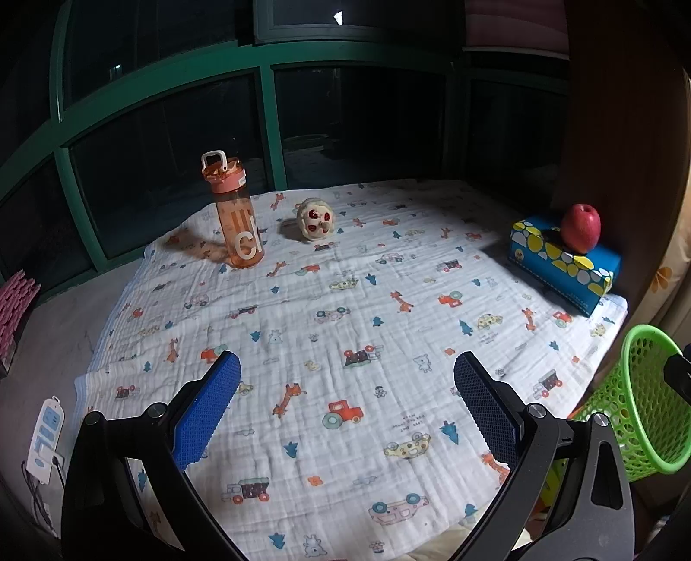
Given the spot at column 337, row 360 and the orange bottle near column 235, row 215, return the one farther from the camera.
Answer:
orange bottle near column 235, row 215
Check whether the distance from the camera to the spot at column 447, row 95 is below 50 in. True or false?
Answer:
True.
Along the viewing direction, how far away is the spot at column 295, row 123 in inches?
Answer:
24.0
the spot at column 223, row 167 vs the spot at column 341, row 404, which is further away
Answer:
spot at column 223, row 167
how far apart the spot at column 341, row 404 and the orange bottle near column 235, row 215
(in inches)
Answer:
14.4
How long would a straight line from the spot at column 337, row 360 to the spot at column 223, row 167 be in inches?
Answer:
13.6
